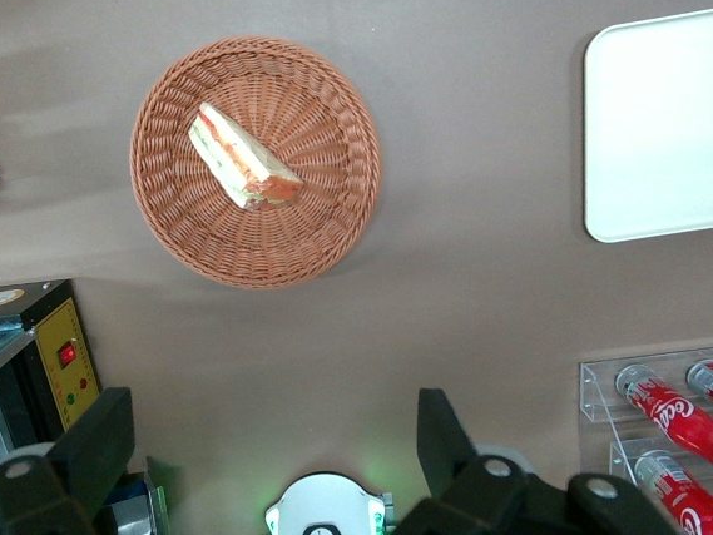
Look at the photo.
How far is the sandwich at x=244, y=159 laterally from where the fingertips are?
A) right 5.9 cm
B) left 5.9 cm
B

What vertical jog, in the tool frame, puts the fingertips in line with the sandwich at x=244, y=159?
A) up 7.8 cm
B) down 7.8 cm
A

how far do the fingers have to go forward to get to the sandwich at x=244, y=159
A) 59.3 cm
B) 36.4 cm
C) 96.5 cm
B

